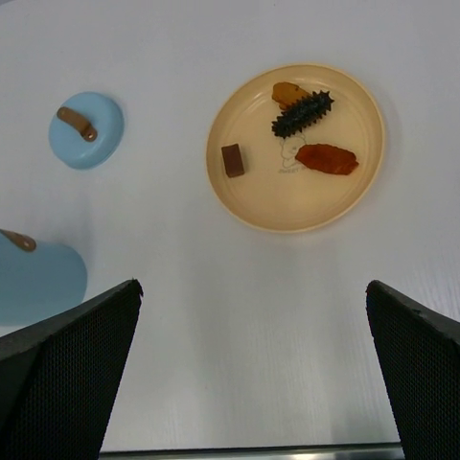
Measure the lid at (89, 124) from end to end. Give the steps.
True size ≈ 10.4 cm
Opposite edges: (63, 160), (109, 99)
Size in pixels = √((109 − 63)² + (160 − 99)²) = 76 px
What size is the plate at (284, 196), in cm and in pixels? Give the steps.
True size ≈ 20.0 cm
Opposite edges: (213, 189), (377, 107)
Size in pixels = √((377 − 213)² + (189 − 107)²) = 183 px
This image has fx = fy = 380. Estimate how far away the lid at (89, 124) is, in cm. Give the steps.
Distance = focal length × true size / size in pixels = 380 × 10.4 / 76 = 52.0 cm
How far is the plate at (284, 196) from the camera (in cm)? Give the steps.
Distance = focal length × true size / size in pixels = 380 × 20.0 / 183 = 41.5 cm
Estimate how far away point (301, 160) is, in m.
0.418
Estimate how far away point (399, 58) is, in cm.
42.6
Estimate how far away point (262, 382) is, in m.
0.390
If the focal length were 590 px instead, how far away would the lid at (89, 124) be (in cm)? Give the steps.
Distance = focal length × true size / size in pixels = 590 × 10.4 / 76 = 80.7 cm
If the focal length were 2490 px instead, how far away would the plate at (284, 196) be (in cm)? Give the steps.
Distance = focal length × true size / size in pixels = 2490 × 20.0 / 183 = 272.1 cm
